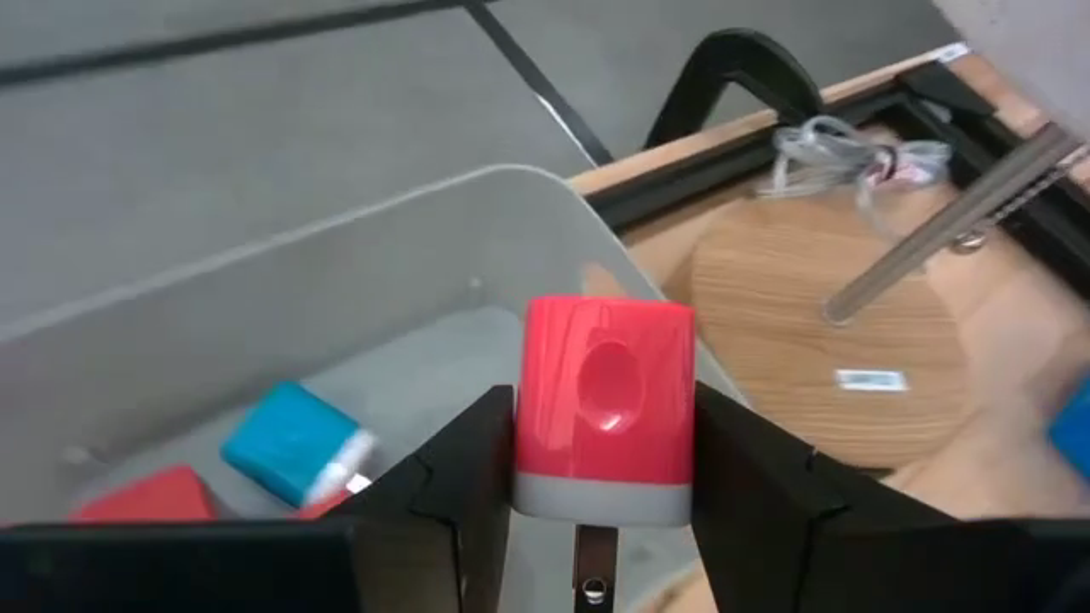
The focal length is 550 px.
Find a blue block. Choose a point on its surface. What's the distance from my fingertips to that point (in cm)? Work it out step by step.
Where the fingertips would meet: at (600, 408), depth: about 11.0 cm
Blue block: at (293, 433), depth: about 18.3 cm
Ahead = object depth - fingertip depth = 18.3 - 11.0 = 7.3 cm
Right of the fingertips: about -9.5 cm
Down from the fingertips: about 2.2 cm
Total distance = sqrt(ahead^2 + right^2 + down^2) = sqrt(7.3^2 + (-9.5)^2 + 2.2^2) = 12.2 cm
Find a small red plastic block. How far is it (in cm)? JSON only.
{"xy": [164, 496], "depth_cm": 14.9}
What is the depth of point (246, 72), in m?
1.35
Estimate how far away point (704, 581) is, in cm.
22.2
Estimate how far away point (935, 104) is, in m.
0.43
